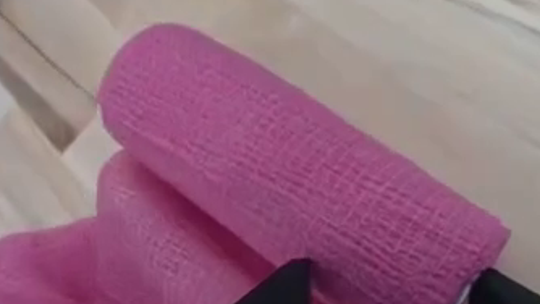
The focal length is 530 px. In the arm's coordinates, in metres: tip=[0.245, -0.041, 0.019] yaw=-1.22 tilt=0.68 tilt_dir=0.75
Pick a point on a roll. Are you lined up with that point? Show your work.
Roll: pixel (296, 181)
Going straight down, the gripper lands at: (396, 283)
Gap right in the picture ≈ -0.018 m
Gap up in the picture ≈ 0.020 m
Picture right, in the arm's axes = (cos(yaw), sin(yaw)) = (cos(-1.22), sin(-1.22)) = (0.344, -0.939)
Picture up, in the arm's axes = (-sin(yaw), cos(yaw)) = (0.939, 0.344)
Move = gap right × picture right + gap up × picture up = -0.018 × (0.344, -0.939) + 0.020 × (0.939, 0.344) = (0.013, 0.024) m
Goal = tip + move = (0.245, -0.041) + (0.013, 0.024) = (0.258, -0.017) m
Distance to move = √(0.013² + 0.024²) = 0.027 m
Lined up (within 0.02 m)? 0.027 ≥ 0.02, so no
